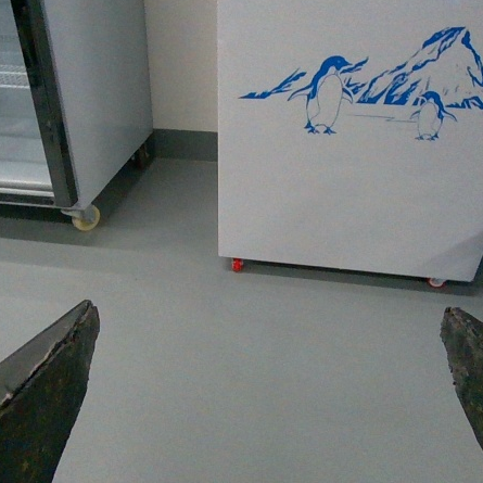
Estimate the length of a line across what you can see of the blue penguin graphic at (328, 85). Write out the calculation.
Actual size ≈ 12.4 cm
Edges: (304, 127), (345, 58)
Size in the image = √((345 - 304)² + (127 - 58)²) = 80 px
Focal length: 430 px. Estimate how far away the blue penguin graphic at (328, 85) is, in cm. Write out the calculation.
Distance = focal length · actual size / size in the image = 430 · 12.4 / 80 = 66.7 cm
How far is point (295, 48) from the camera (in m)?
0.668
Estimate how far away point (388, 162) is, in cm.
74.2
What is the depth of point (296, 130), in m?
0.741
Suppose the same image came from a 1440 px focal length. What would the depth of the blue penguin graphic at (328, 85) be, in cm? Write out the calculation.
Distance = focal length · actual size / size in the image = 1440 · 12.4 / 80 = 223.2 cm
